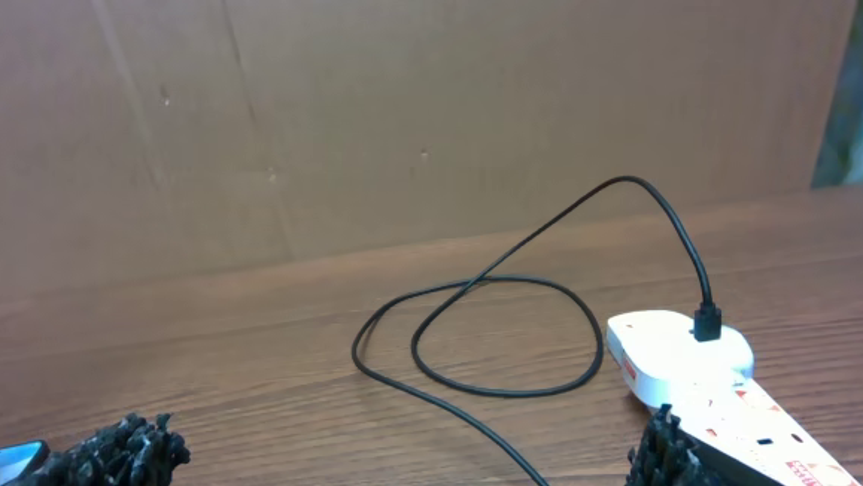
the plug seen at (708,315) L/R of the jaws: right
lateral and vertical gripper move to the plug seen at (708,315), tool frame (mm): 179 to the right; 73 down
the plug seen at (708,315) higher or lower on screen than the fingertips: higher
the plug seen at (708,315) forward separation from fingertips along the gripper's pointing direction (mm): 176
